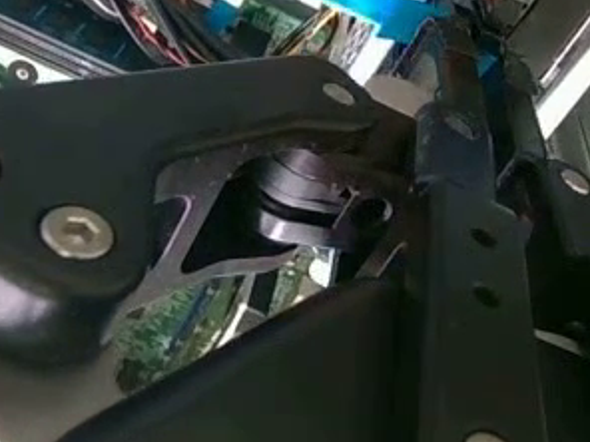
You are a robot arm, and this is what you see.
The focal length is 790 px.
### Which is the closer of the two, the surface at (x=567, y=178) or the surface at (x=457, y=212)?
the surface at (x=457, y=212)

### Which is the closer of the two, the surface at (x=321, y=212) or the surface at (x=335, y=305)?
the surface at (x=335, y=305)

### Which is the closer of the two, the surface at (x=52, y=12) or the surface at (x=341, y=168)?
the surface at (x=341, y=168)

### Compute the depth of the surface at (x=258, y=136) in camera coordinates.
around 9.8 centimetres

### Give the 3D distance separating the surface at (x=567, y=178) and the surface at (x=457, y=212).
around 3.8 centimetres

